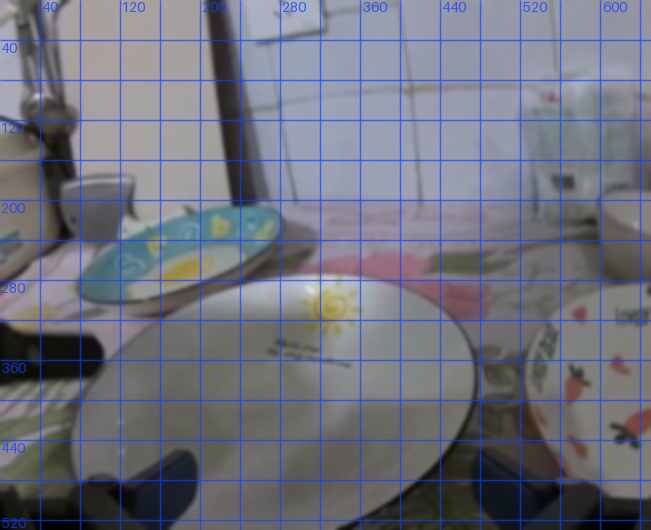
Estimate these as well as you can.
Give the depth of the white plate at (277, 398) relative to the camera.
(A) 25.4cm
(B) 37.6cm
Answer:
A
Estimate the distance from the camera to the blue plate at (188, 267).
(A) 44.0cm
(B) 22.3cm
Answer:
A
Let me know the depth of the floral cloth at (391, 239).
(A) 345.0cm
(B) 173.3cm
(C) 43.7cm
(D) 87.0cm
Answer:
C
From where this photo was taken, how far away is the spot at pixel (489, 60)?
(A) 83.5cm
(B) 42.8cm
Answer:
B
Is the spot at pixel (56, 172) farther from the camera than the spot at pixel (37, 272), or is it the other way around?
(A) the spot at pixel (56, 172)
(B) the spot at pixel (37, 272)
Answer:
A
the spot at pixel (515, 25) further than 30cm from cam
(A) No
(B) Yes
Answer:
B
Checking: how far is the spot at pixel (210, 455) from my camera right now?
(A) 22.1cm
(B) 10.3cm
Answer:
A
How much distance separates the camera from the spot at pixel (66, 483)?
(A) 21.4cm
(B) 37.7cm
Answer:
A
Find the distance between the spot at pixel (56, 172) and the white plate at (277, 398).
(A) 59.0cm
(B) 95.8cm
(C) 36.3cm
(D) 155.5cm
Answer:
A
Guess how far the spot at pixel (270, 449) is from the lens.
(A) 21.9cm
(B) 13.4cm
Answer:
A
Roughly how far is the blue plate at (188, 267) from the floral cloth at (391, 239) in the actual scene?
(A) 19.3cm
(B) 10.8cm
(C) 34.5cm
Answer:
A
